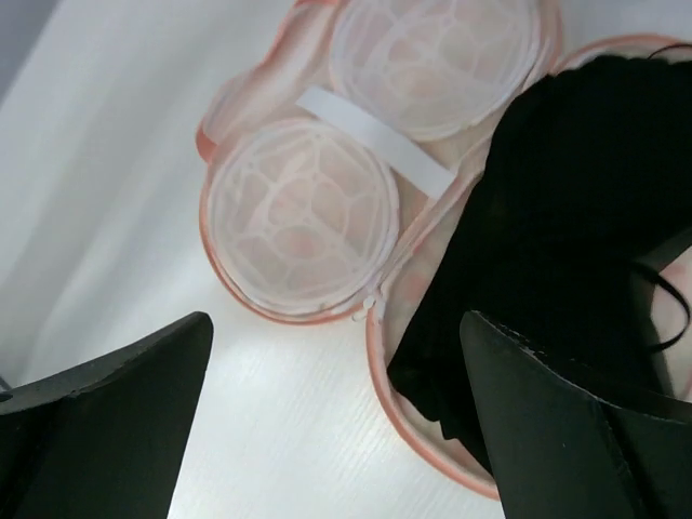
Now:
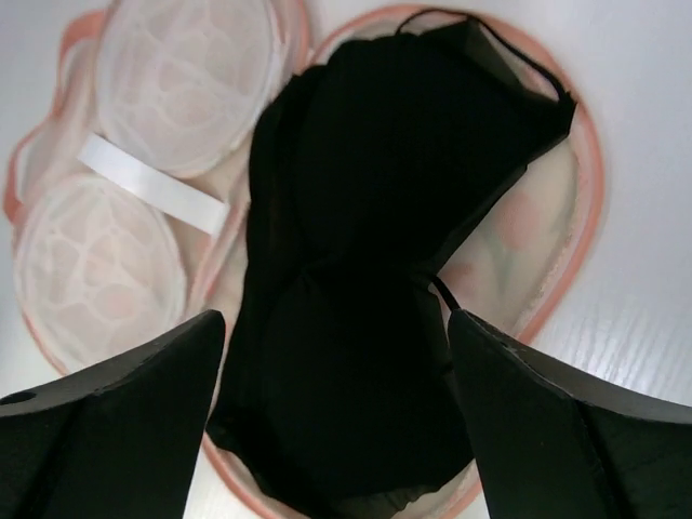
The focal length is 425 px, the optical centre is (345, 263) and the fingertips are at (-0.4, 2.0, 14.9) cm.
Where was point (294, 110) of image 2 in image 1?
[546, 109]
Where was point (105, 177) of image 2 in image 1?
[330, 124]
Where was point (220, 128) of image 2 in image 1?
[452, 105]
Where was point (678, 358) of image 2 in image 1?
out of view
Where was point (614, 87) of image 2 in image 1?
out of view
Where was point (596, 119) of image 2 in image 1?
out of view
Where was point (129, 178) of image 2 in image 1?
[357, 130]
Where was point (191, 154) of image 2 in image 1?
[421, 121]
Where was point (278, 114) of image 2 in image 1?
[531, 105]
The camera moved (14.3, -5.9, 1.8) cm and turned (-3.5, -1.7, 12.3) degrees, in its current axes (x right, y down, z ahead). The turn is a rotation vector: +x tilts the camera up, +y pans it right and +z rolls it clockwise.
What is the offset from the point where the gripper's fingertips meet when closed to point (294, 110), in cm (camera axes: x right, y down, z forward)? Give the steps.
In image 1: (546, 109)
Lens distortion: small
Without the rotation = (546, 109) rotated by (3.5, 1.7, -12.3) degrees = (525, 34)
Shift in x = 525 − 294 = 231 px
Pixels from centre = 525 − 345 = 180 px
Depth = (focal length × move right − pixels from centre × move ahead) / shift = (425 × 14.3 − 180 × 1.8) / 231 = (6077.5 − 324) / 231 = 5753.5 / 231 = 24.9 cm
Right of the camera = (x − centre x) × depth / focal length = (294 − 345) × 24.9 / 425 = -3.0 cm
Down from the camera = (y − centre y) × depth / focal length = (110 − 263) × 24.9 / 425 = -9.0 cm
Offset = (right, down, depth) − fingertips = (-3.0, -9.0, 24.9) − (-0.4, 2.0, 14.9) = (-2.6, -11.0, 10.0) cm
Would the fingertips close on that exact spot? no
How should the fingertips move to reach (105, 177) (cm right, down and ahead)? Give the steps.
In image 1: (330, 124)
Lens distortion: small
Without the rotation = (330, 124) rotated by (3.5, 1.7, -12.3) degrees = (310, 100)
Shift in x = 310 − 105 = 205 px
Pixels from centre = 310 − 345 = -35 px
Depth = (focal length × move right − pixels from centre × move ahead) / shift = (425 × 14.3 − (-35) × 1.8) / 205 = (6077.5 − (-63)) / 205 = 6140.5 / 205 = 30.0 cm
Right of the camera ≈ -17.2 cm
Down from the camera ≈ -6.1 cm
Offset = (right, down, depth) − fingertips = (-17.2, -6.1, 30.0) − (-0.4, 2.0, 14.9) = (-16.8, -8.1, 15.1) cm
Would the fingertips close on that exact spot? no
